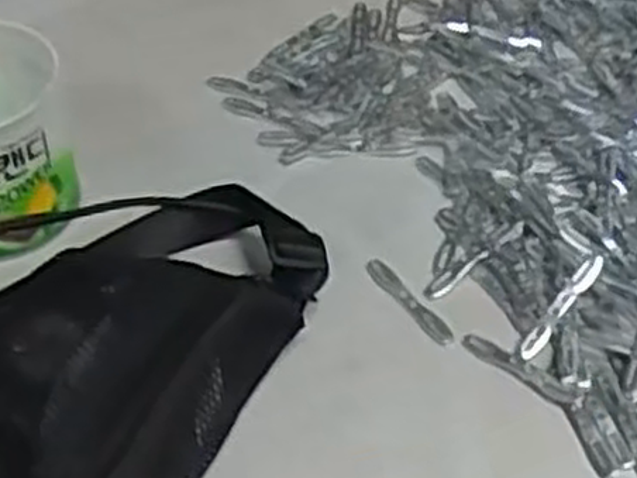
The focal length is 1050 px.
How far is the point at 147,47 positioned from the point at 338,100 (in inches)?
6.28

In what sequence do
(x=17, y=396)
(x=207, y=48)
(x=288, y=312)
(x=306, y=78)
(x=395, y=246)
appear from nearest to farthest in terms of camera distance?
(x=17, y=396) → (x=288, y=312) → (x=395, y=246) → (x=306, y=78) → (x=207, y=48)

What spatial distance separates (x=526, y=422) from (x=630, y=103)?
0.908 feet

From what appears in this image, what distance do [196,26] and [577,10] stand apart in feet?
0.90

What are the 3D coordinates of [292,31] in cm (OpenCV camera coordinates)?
(-1.7, -14.5, 75.2)

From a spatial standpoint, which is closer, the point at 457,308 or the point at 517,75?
the point at 457,308

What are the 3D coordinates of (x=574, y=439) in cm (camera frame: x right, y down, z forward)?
(12.4, 9.7, 49.7)

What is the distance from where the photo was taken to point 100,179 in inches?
26.07

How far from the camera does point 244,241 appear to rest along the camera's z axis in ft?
1.96

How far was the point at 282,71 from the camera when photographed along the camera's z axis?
700 millimetres

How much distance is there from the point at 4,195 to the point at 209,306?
0.14m

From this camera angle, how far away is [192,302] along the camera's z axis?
488 millimetres

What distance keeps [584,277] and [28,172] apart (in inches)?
11.58

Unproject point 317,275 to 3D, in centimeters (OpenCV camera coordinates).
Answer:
(0.0, 1.9, 53.8)

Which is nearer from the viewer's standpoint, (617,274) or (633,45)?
(617,274)

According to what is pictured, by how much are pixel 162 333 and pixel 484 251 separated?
20.0 cm

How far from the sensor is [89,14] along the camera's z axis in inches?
29.77

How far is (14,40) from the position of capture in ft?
1.92

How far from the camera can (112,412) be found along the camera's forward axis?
442 millimetres

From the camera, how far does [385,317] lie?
553 mm

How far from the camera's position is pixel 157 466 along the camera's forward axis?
43.5 cm

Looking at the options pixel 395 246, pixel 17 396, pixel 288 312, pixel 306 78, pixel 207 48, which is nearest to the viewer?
pixel 17 396

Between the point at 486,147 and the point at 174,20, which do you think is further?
the point at 174,20
